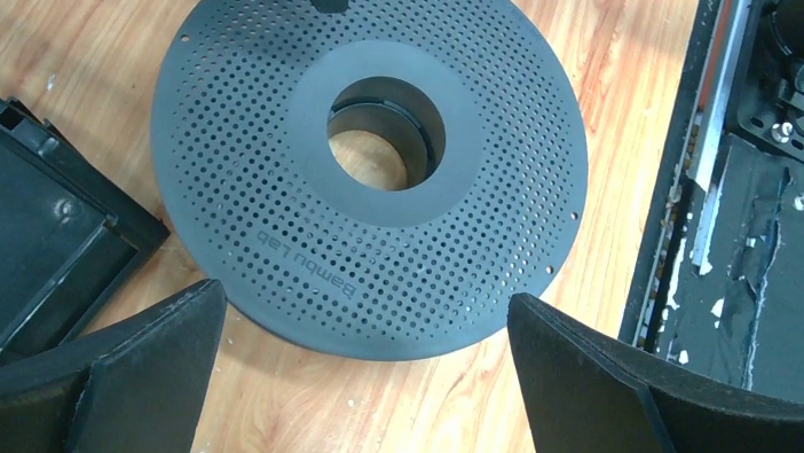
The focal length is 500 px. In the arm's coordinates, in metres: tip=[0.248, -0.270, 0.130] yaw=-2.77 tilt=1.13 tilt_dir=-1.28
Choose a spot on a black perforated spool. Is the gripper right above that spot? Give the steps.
Black perforated spool: pixel (373, 273)
Where the gripper would land: (342, 313)
Error right in the picture ≈ 0.012 m
Error up in the picture ≈ 0.018 m
Picture right, in the arm's axes = (cos(yaw), sin(yaw)) = (cos(-2.77), sin(-2.77)) = (-0.932, -0.363)
Picture up, in the arm's axes = (-sin(yaw), cos(yaw)) = (0.363, -0.932)
Move = error right × picture right + error up × picture up = 0.012 × (-0.932, -0.363) + 0.018 × (0.363, -0.932) = (-0.005, -0.021) m
Goal = tip + move = (0.248, -0.270) + (-0.005, -0.021) = (0.243, -0.291) m
Distance to move = √((-0.005)² + (-0.021)²) = 0.022 m
Lined up (within 0.02 m)? 0.022 ≥ 0.02, so no
